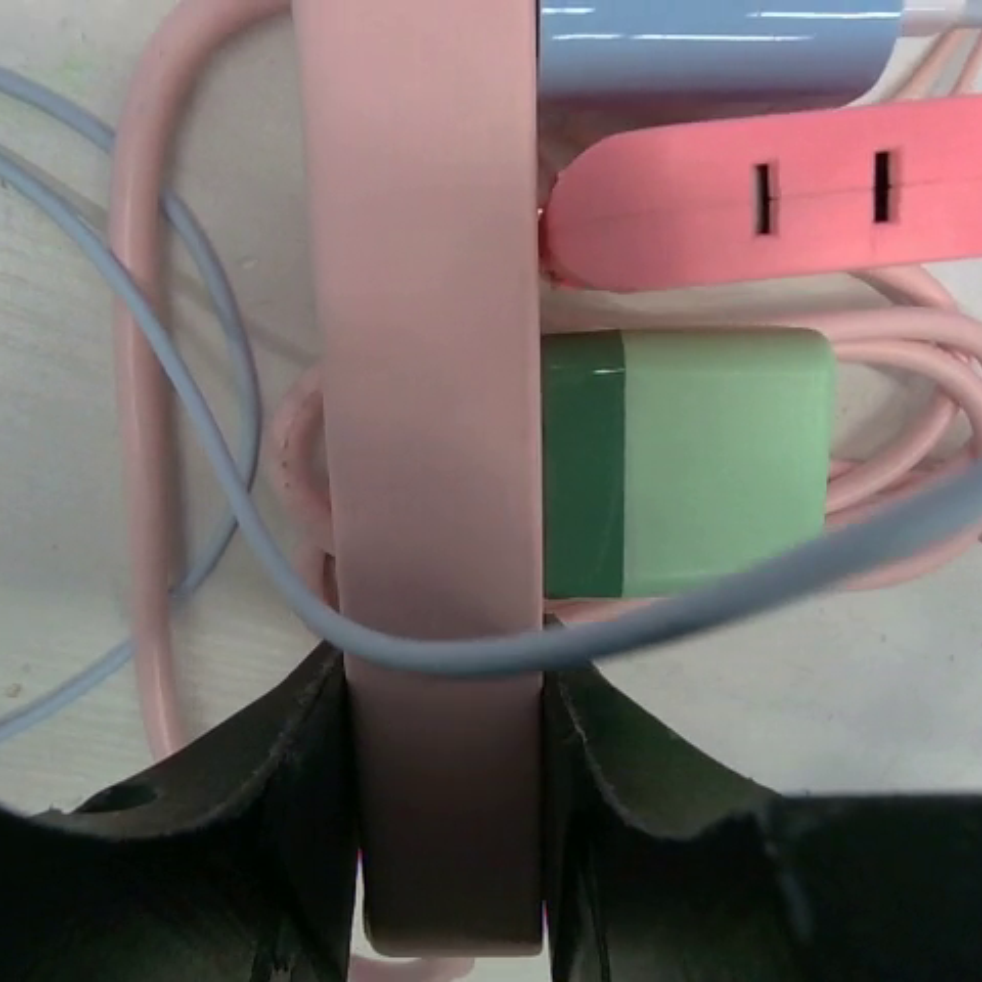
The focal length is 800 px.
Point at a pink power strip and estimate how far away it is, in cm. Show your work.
Position in the image: (929, 179)
Opposite edges: (783, 116), (799, 273)
Span in the image = √((799 − 783)² + (273 − 116)²) = 158 px
True span ≈ 2.0 cm
Depth = focal length × true span ÷ span in the image = 800 × 2.0 ÷ 158 = 10.1 cm
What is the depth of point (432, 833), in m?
0.110
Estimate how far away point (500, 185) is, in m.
0.090
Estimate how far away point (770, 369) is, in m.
0.113
